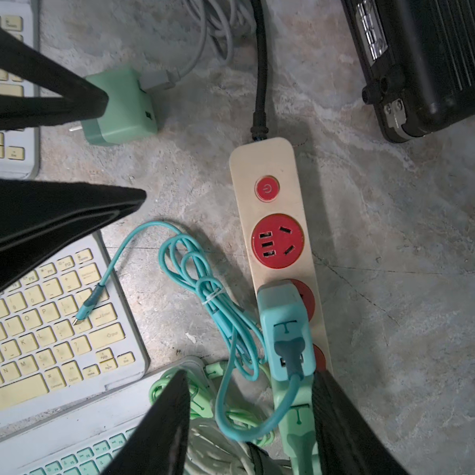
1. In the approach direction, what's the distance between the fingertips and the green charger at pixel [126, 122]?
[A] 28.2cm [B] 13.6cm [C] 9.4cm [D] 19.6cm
[B]
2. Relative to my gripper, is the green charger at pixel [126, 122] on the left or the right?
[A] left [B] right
[A]
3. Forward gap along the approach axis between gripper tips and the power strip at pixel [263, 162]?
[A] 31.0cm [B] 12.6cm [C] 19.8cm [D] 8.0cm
[B]
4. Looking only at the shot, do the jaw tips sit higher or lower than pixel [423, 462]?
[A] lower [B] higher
[B]
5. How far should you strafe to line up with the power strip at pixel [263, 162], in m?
right: 0.011m
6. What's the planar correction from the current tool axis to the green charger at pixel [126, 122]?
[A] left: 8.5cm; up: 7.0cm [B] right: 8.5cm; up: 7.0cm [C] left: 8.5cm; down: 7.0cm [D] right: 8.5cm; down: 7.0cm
[A]
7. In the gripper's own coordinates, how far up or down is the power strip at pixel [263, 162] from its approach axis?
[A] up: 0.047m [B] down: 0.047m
[A]
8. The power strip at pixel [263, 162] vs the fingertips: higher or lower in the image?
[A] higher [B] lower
[A]
